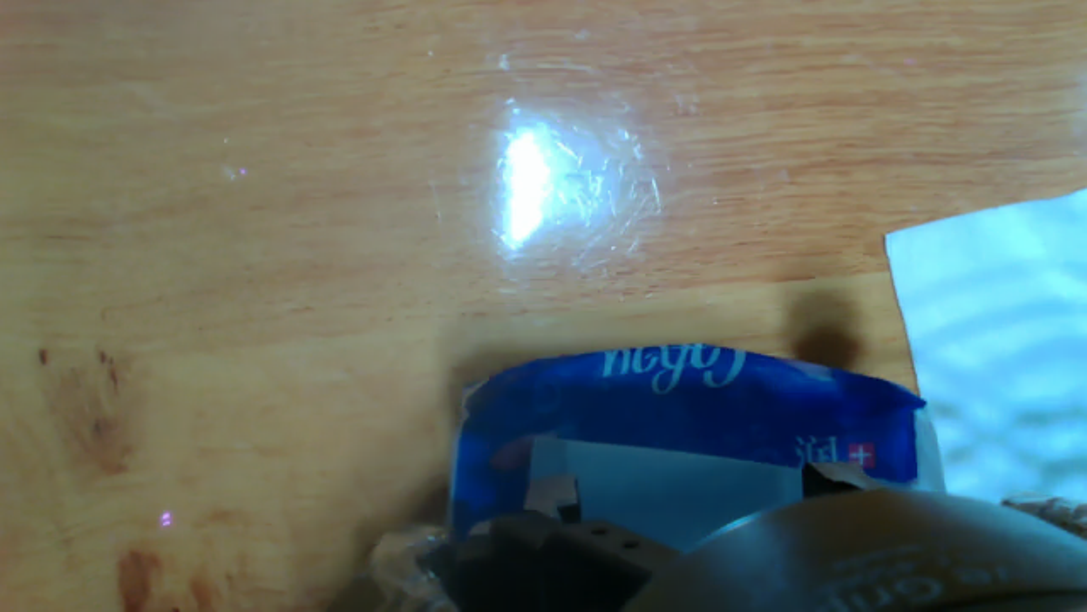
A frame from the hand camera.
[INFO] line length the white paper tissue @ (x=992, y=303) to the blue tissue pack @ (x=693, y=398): 115 millimeters
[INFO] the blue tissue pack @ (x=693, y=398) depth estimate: 232 millimeters
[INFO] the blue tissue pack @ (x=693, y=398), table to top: 49 millimeters
